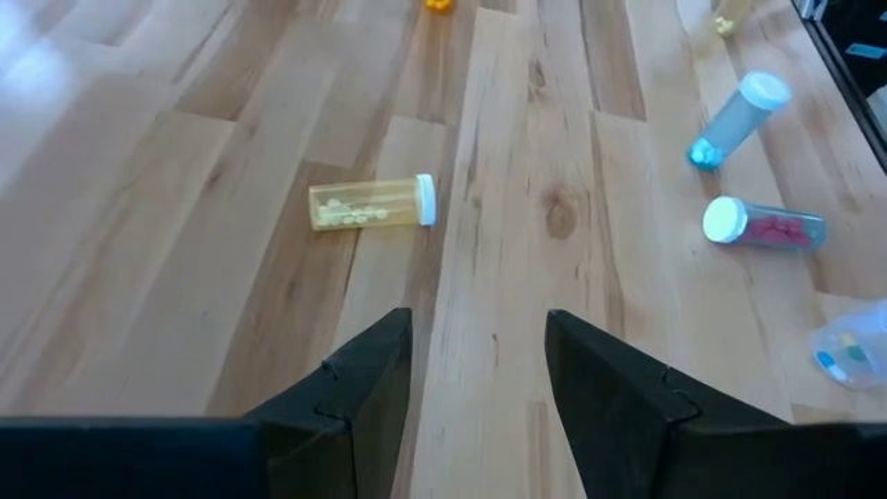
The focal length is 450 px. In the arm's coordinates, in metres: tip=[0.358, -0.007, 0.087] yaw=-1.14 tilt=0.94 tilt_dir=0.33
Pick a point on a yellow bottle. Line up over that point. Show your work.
Yellow bottle: at (377, 203)
Where the gripper would land: (438, 428)
Offset right in the image ~ -0.036 m
Offset up in the image ~ 0.113 m
Image right, in the arm's axes = (cos(yaw), sin(yaw)) = (cos(-1.14), sin(-1.14)) = (0.418, -0.909)
Image up, in the arm's axes = (-sin(yaw), cos(yaw)) = (0.909, 0.418)
Move = offset right * image right + offset up * image up = -0.036 * (0.418, -0.909) + 0.113 * (0.909, 0.418) = (0.088, 0.080) m
Target = tip + move = (0.358, -0.007) + (0.088, 0.080) = (0.446, 0.073) m
Length of the move = sqrt(0.088**2 + 0.080**2) = 0.119 m
Lined up to begin with (within 0.02 m)? 0.119 >= 0.02, so no
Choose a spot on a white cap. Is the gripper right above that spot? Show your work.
White cap: at (765, 90)
Where the gripper would land: (438, 428)
Offset right in the image ~ 0.181 m
Offset up in the image ~ 0.176 m
Image right, in the arm's axes = (cos(yaw), sin(yaw)) = (cos(-1.14), sin(-1.14)) = (0.418, -0.909)
Image up, in the arm's axes = (-sin(yaw), cos(yaw)) = (0.909, 0.418)
Move = offset right * image right + offset up * image up = 0.181 * (0.418, -0.909) + 0.176 * (0.909, 0.418) = (0.236, -0.091) m
Target = tip + move = (0.358, -0.007) + (0.236, -0.091) = (0.594, -0.098) m
Length of the move = sqrt(0.236**2 + (-0.091)**2) = 0.253 m
Lined up (within 0.02 m)? 0.253 >= 0.02, so no
